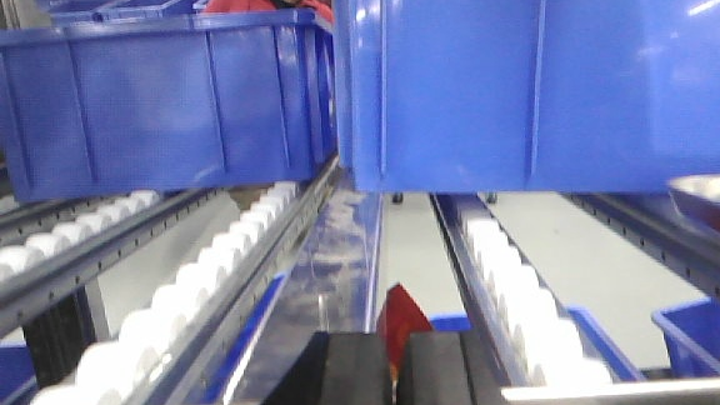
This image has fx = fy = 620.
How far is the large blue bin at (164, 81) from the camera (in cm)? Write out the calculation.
Actual span ≈ 16.9 cm
Edge pixels: (160, 20), (173, 189)
Span in the image = √((173 - 160)² + (189 - 20)²) = 169 px
Distance from the camera = focal length × actual span / span in the image = 620 × 16.9 / 169 = 62.0 cm
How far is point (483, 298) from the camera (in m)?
0.325
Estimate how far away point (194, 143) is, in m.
0.633
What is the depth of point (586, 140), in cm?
42.7
